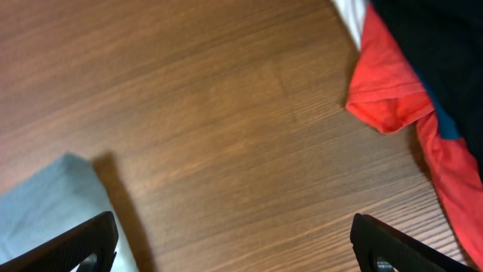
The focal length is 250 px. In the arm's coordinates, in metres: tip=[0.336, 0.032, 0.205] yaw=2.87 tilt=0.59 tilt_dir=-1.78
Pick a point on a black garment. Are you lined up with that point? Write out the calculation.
Black garment: at (435, 26)
Where the gripper would land: (246, 190)
Offset right in the picture ≈ 0.234 m
Offset up in the picture ≈ 0.203 m
Picture right, in the arm's axes = (cos(yaw), sin(yaw)) = (cos(2.87), sin(2.87)) = (-0.963, 0.268)
Picture up, in the arm's axes = (-sin(yaw), cos(yaw)) = (-0.268, -0.963)
Move = offset right × picture right + offset up × picture up = 0.234 × (-0.963, 0.268) + 0.203 × (-0.268, -0.963) = (-0.280, -0.133) m
New position = tip + move = (0.336, 0.032) + (-0.280, -0.133) = (0.056, -0.101) m
Distance to move = √((-0.280)² + (-0.133)²) = 0.310 m
Lined up (within 0.02 m)? 0.310 ≥ 0.02, so no
